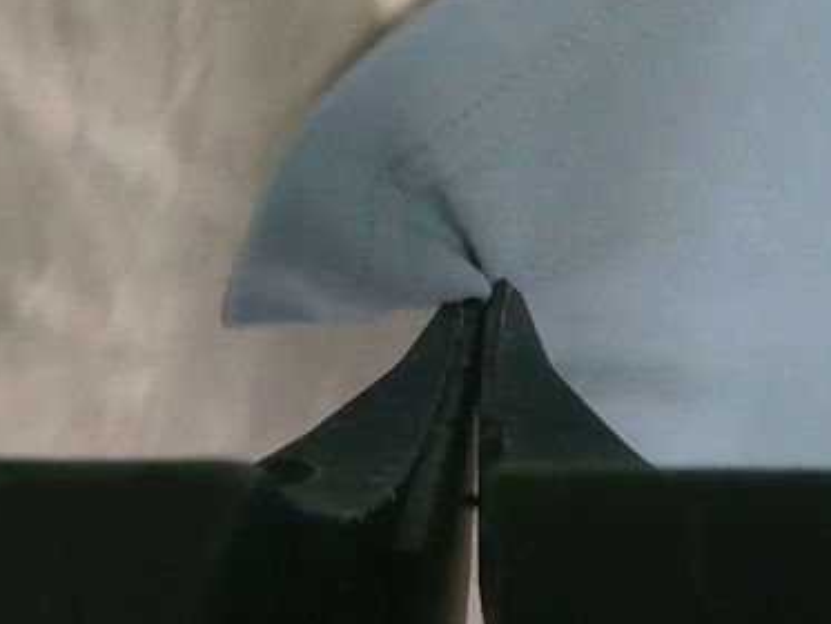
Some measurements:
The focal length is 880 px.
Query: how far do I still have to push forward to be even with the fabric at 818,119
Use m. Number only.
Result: 0.022
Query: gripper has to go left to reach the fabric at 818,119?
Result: Nope.
